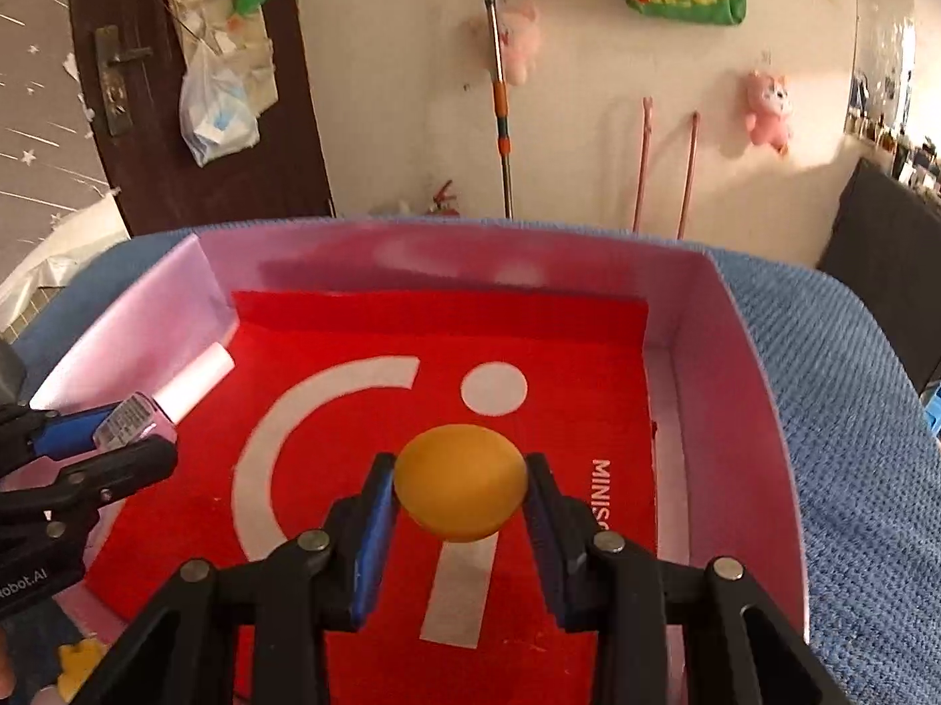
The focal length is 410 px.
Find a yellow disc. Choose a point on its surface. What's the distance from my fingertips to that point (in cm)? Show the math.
Where the fingertips would meet: at (462, 474), depth ≈ 12.9 cm
Yellow disc: at (459, 477), depth ≈ 11.1 cm
Ahead = object depth − fingertip depth = 11.1 − 12.9 = -1.8 cm
Right of the fingertips ≈ -0.1 cm
Down from the fingertips ≈ -0.4 cm
Distance = √(ahead² + right² + down²) = √((-1.8)² + (-0.1)² + (-0.4)²) = 1.8 cm
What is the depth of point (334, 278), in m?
0.23
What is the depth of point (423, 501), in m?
0.11
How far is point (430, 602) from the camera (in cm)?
13.4
